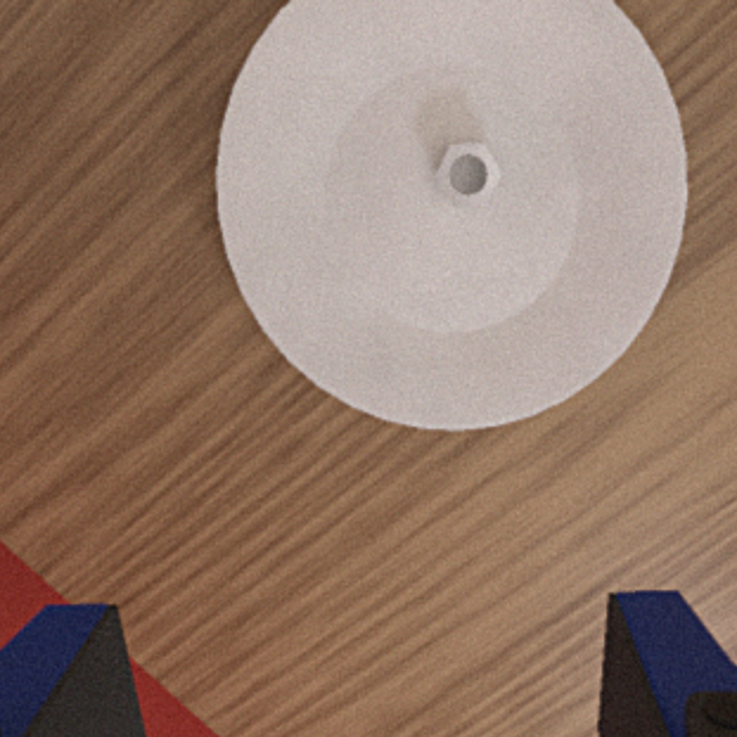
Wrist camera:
> fingers -> the plate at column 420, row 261: lateral, vertical, depth?
Right by 0.002 meters, up by 0.004 meters and forward by 0.293 meters.
> Would the tool's pointing direction hit within 0.02 meters of the nut?
A) No B) Yes
A
> left shift needed to align gripper with the point at column 340, row 340?
A) Yes B) No
A
> What's the distance between the gripper's fingertips and the point at column 558, row 465?
A) 0.221 meters B) 0.638 meters C) 0.314 meters D) 0.448 meters
C
> Robot, how far forward along the gripper's axis is the nut from your fingertips?
A) 0.135 meters B) 0.032 meters C) 0.066 meters D) 0.279 meters
D
> Is the point at column 370, row 24 beyond where the jaws end up after a 0.2 meters advance along their pointing direction?
A) Yes B) No
A
